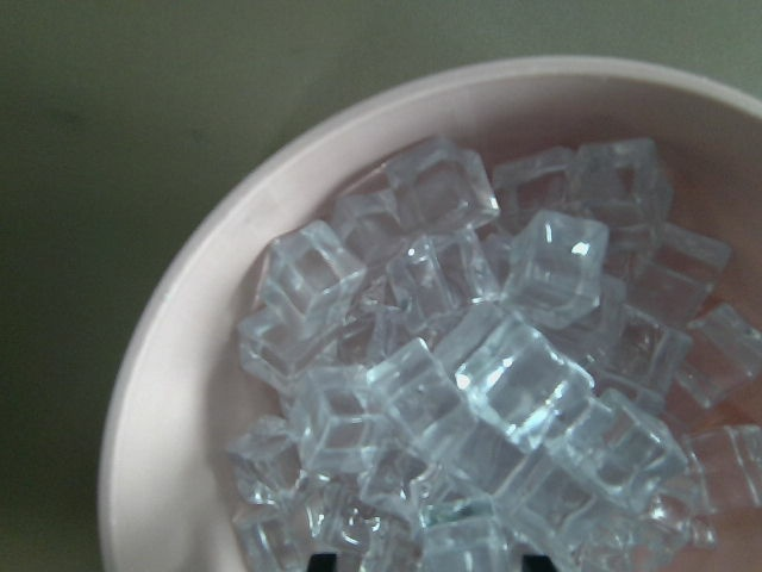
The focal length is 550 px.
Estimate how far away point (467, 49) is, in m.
0.207
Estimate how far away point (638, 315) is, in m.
0.166
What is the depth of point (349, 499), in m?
0.166
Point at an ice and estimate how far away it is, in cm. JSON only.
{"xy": [560, 250], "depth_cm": 15.1}
